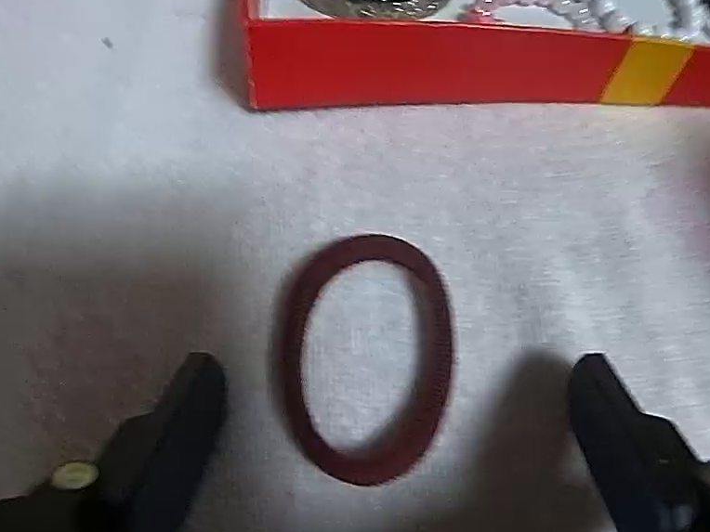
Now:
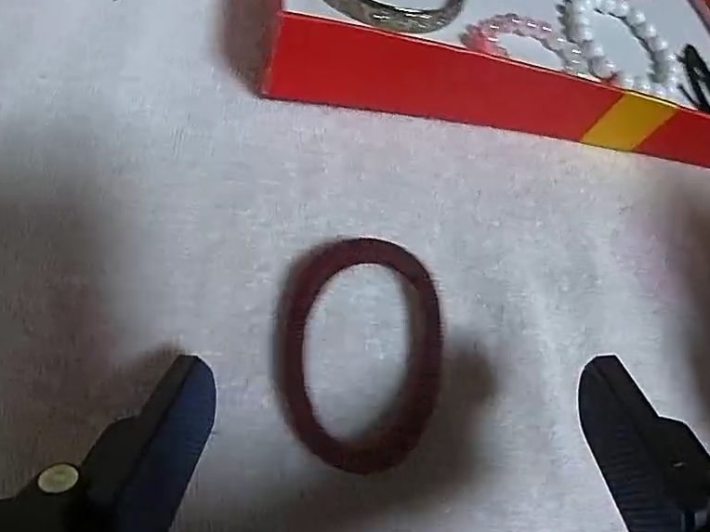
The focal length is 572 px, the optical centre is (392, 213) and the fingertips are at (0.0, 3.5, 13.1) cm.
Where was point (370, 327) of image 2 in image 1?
[376, 328]
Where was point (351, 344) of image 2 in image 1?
[356, 348]
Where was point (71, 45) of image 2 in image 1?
[67, 94]
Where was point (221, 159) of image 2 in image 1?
[215, 178]
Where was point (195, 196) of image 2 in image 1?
[191, 218]
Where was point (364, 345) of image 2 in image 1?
[370, 347]
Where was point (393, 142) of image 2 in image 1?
[393, 134]
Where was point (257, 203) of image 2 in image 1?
[253, 217]
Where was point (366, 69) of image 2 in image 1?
[356, 63]
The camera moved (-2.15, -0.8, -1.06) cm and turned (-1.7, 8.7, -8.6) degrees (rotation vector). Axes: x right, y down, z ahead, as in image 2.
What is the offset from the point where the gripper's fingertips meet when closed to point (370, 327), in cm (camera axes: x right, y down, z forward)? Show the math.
Match in image 1: (376, 328)
Lens distortion: small
With the camera's turn undone = (376, 328) rotated by (1.7, -8.7, 8.6) degrees = (273, 302)
Disparity in x = 273 - 370 = -97 px
Pixels from centre = 273 - 392 = -119 px
Depth = (focal length * move right - pixels from centre * move ahead) / disparity = (572 * (-2.15) - (-119) * (-1.06)) / (-97) = (-1229.8 - 126.14) / (-97) = -1355.94 / (-97) = 14.0 cm
Right of the camera = (x - centre x) * depth / focal length = (370 - 392) * 14.0 / 572 = -0.5 cm
Down from the camera = (y - centre y) * depth / focal length = (327 - 213) * 14.0 / 572 = 2.8 cm
From the fingertips = (right, down, depth) - fingertips = (-0.5, 2.8, 14.0) - (0.0, 3.5, 13.1) = (-0.5, -0.7, 0.9) cm
Between the fingers? maybe
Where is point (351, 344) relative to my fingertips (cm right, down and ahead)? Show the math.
Match in image 1: (356, 348)
Lens distortion: small
With the camera's turn undone = (356, 348) rotated by (1.7, -8.7, 8.6) degrees = (249, 320)
Disparity in x = 249 - 351 = -102 px
Pixels from centre = 249 - 392 = -143 px
Depth = (focal length * move right - pixels from centre * move ahead) / disparity = (572 * (-2.15) - (-143) * (-1.06)) / (-102) = (-1229.8 - 151.58) / (-102) = -1381.38 / (-102) = 13.5 cm
Right of the camera = (x - centre x) * depth / focal length = (351 - 392) * 13.5 / 572 = -1.0 cm
Down from the camera = (y - centre y) * depth / focal length = (344 - 213) * 13.5 / 572 = 3.1 cm
From the fingertips = (right, down, depth) - fingertips = (-1.0, 3.1, 13.5) - (0.0, 3.5, 13.1) = (-1.0, -0.4, 0.4) cm
Between the fingers? maybe
